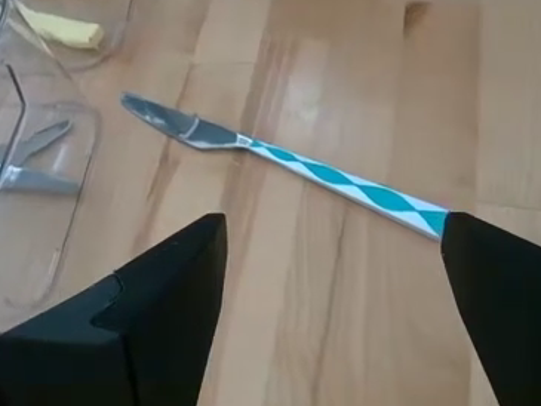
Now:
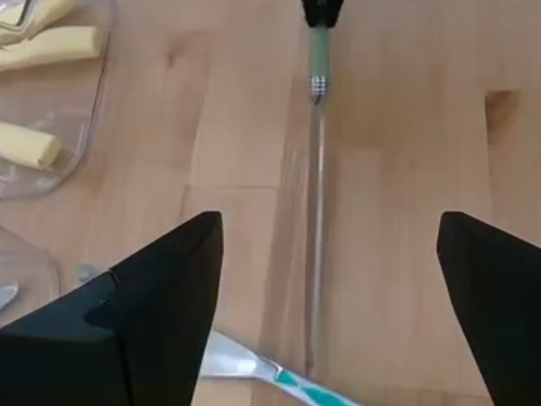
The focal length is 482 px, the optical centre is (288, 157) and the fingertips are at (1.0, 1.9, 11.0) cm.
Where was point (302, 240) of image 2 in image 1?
[267, 94]
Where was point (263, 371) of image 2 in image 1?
[241, 142]
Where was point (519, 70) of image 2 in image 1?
out of view
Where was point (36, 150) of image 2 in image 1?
[86, 33]
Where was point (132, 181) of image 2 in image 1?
[153, 59]
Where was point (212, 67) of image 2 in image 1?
out of view
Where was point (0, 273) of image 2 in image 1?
[58, 116]
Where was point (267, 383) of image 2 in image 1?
[244, 147]
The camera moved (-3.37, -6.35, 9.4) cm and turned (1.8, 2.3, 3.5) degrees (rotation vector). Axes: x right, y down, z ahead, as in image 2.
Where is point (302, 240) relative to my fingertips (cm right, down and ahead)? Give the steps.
Match in image 1: (267, 94)
Lens distortion: small
With the camera's turn undone = (267, 94) rotated by (-1.8, -2.3, -3.5) degrees = (244, 111)
Shift in y = 111 - 240 = -129 px
Pixels from centre = 111 - 157 = -46 px
Depth = (focal length * move down - pixels from centre * move ahead) / shift = (482 * (-6.35) - (-46) * 9.4) / (-129) = (-3060.7 - (-432.4)) / (-129) = -2628.3 / (-129) = 20.4 cm
Right of the camera = (x - centre x) * depth / focal length = (302 - 288) * 20.4 / 482 = 0.6 cm
Down from the camera = (y - centre y) * depth / focal length = (240 - 157) * 20.4 / 482 = 3.5 cm
Offset = (right, down, depth) - fingertips = (0.6, 3.5, 20.4) - (1.0, 1.9, 11.0) = (-0.4, 1.6, 9.4) cm
If I closed now, would that point be between the fingertips? no
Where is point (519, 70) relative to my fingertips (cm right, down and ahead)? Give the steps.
Match in image 1: out of view, so can't triangulate
Depth by eye: about 22.5 cm
Right of the camera = (x - centre x) * depth / focal length = (519 - 288) * 22.5 / 482 = 10.8 cm
Down from the camera = (y - centre y) * depth / focal length = (70 - 157) * 22.5 / 482 = -4.1 cm
Offset = (right, down, depth) - fingertips = (10.8, -4.1, 22.5) - (1.0, 1.9, 11.0) = (9.8, -6.0, 11.5) cm
If I closed now, would that point be between the fingertips? no
